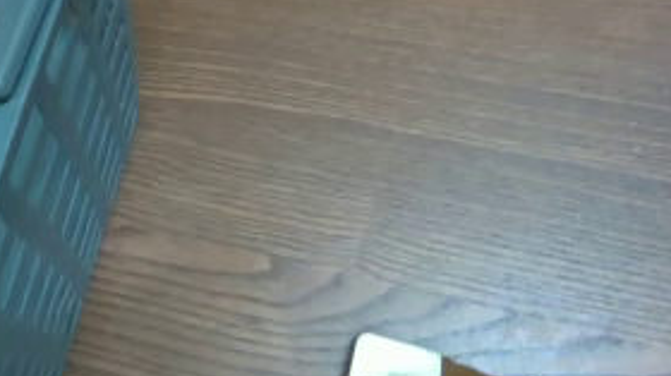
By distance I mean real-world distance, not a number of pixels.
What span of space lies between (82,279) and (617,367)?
27.9 centimetres

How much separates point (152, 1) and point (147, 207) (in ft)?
0.446

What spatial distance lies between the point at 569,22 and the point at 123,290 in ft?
1.012

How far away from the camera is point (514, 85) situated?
479mm

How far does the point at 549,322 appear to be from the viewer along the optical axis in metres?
0.439

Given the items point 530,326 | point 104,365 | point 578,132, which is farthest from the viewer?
point 578,132

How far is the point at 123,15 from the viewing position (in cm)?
31.9

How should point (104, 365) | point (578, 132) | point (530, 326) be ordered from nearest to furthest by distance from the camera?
point (104, 365)
point (530, 326)
point (578, 132)

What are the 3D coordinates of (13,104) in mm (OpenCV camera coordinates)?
(-71, -18, 162)

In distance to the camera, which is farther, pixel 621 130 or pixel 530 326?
pixel 621 130

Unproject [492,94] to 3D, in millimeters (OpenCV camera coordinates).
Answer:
(89, -55, 477)

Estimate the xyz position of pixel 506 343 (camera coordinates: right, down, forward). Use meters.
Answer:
(0.087, 0.082, 0.434)

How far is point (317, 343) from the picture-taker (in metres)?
0.425

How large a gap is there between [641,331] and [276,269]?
19.3 cm

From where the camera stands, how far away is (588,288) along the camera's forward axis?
0.447 m

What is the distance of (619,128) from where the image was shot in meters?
0.476

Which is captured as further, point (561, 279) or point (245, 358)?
point (561, 279)

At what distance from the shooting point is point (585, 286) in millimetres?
446

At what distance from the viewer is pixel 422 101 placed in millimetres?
472

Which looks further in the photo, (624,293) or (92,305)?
(624,293)

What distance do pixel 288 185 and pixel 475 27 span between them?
15.1 cm

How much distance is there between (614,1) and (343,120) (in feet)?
0.596

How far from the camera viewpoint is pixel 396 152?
461 millimetres
